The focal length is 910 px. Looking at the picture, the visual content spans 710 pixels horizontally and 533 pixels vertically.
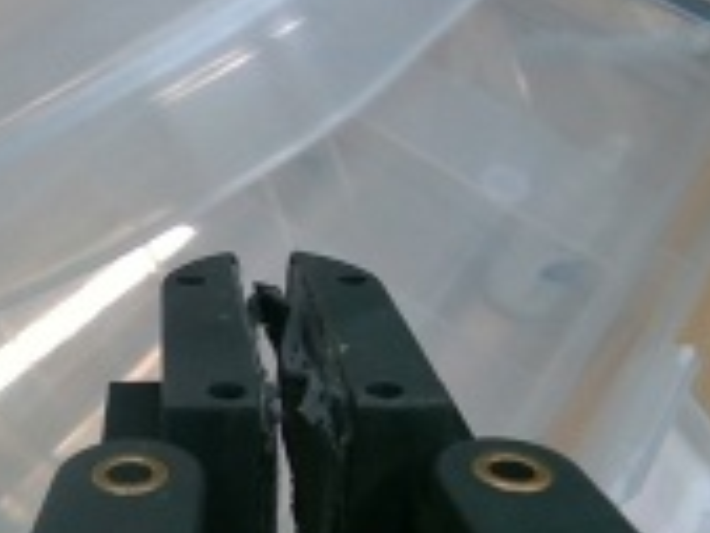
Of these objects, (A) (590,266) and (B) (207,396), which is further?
(A) (590,266)

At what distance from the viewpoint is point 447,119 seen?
0.48 meters

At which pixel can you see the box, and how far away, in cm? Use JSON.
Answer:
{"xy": [485, 203], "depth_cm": 44.4}

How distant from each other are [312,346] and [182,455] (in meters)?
0.03

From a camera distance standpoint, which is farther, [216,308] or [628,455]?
[628,455]

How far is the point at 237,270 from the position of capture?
129 mm

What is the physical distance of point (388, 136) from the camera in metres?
0.46

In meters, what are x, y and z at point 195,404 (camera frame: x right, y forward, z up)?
(-0.015, 0.084, -0.013)

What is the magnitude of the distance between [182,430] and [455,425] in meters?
0.03

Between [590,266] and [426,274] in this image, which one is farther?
[590,266]

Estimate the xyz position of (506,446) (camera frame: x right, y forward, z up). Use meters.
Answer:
(0.013, 0.083, -0.016)

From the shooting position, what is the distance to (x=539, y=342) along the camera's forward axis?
394mm

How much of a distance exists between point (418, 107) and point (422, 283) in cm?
11.8

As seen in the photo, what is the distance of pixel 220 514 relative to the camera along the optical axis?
0.08 meters

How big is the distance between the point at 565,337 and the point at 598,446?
6.48 inches

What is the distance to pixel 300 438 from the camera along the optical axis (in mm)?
100

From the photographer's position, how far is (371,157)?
44.2cm

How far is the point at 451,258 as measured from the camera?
413mm
